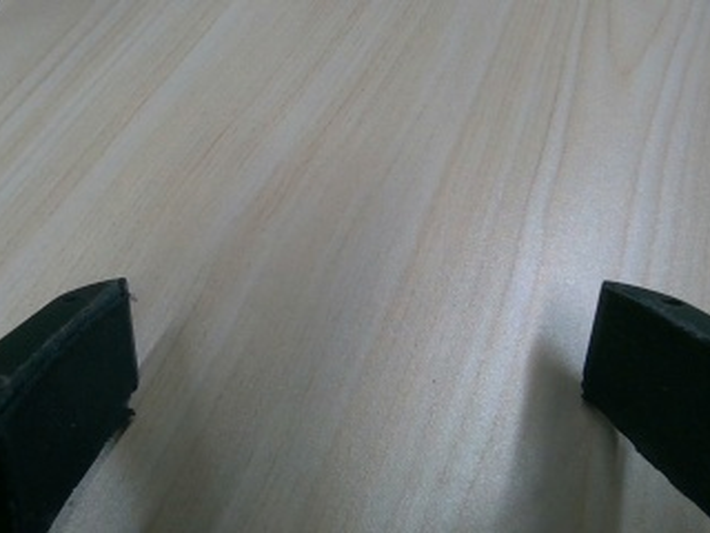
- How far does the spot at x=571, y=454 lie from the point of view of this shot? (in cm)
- 10.1 centimeters
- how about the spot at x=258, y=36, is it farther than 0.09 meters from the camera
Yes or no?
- yes
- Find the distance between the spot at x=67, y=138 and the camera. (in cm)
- 12.6 centimeters
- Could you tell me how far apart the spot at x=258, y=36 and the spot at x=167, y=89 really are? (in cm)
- 3.4 centimeters
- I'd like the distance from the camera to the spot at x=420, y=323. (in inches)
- 4.3 inches
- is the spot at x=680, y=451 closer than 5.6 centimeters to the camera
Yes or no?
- no
